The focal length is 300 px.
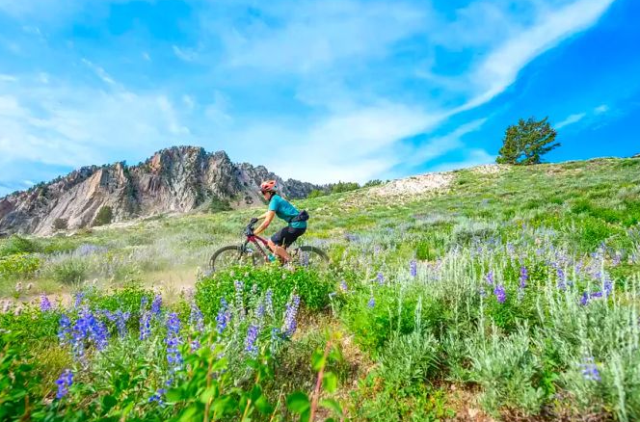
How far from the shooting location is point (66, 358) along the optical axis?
343 cm

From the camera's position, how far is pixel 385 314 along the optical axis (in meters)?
3.26

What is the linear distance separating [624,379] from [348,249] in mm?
6824

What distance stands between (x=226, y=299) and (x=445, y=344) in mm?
3059

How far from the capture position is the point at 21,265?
26.9 ft

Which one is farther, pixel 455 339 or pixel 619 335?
pixel 455 339

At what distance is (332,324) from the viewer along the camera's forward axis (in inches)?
171

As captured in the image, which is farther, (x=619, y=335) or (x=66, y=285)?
(x=66, y=285)

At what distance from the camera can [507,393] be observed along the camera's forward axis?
235 cm

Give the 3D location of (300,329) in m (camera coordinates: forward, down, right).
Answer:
(4.37, 1.71, -0.29)

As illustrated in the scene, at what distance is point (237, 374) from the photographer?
8.85ft

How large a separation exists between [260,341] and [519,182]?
102 feet

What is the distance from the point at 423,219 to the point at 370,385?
42.1ft

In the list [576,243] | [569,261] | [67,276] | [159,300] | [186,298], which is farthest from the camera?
[67,276]

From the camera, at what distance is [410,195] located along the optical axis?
105 feet

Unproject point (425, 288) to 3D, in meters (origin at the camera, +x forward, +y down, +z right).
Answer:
(3.79, 0.98, 1.33)

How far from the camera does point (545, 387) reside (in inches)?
92.9

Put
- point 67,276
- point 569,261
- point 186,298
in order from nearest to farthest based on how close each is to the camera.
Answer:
point 569,261 < point 186,298 < point 67,276

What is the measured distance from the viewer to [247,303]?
4.60m

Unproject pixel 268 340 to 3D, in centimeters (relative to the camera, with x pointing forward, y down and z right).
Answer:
(307, 132, -52)

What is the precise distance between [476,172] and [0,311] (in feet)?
138

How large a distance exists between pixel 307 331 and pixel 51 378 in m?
2.77

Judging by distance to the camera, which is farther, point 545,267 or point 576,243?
point 576,243
